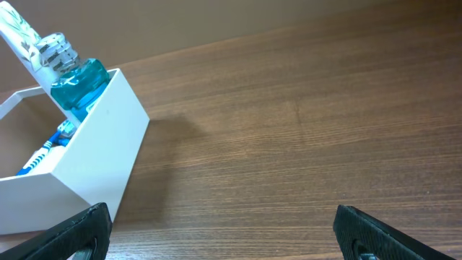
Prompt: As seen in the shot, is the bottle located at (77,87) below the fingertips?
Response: no

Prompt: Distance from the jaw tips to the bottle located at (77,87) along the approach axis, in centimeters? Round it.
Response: 20

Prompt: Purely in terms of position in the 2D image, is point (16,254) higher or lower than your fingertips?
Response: lower

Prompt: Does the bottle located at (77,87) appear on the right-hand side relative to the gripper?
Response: no

